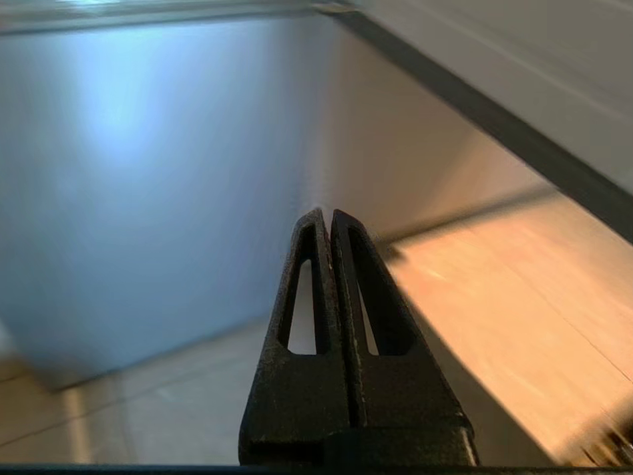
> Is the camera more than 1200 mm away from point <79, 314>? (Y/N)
N
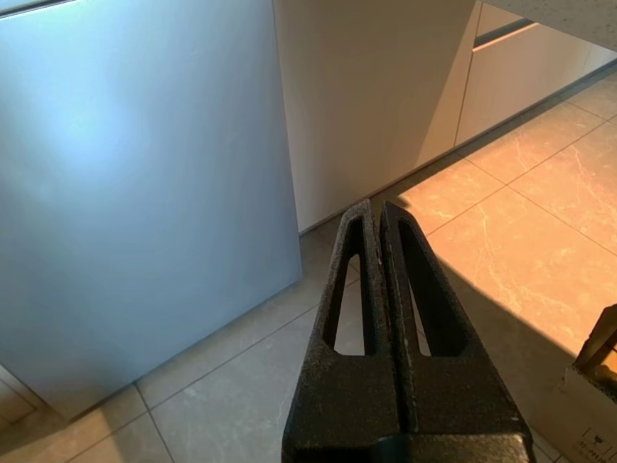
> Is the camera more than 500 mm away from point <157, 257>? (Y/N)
Y
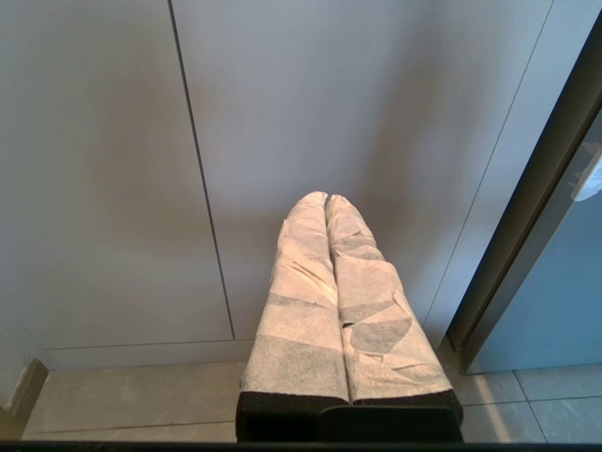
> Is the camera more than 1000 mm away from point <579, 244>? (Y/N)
N
